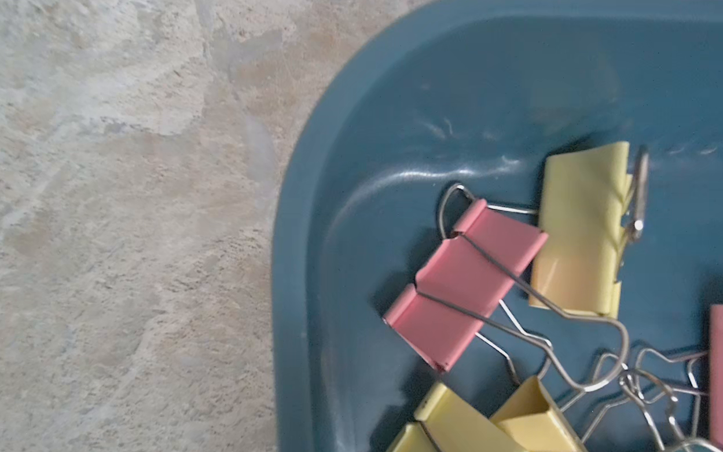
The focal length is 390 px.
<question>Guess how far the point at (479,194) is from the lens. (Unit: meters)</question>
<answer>approx. 0.126m</answer>
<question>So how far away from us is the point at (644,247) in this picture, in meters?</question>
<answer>approx. 0.139m</answer>
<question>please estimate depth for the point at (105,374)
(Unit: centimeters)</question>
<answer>approx. 10.8cm</answer>
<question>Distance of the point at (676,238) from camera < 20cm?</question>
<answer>yep</answer>
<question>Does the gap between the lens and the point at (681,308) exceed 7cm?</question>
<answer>yep</answer>
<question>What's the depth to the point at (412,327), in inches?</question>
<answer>approx. 4.7in</answer>
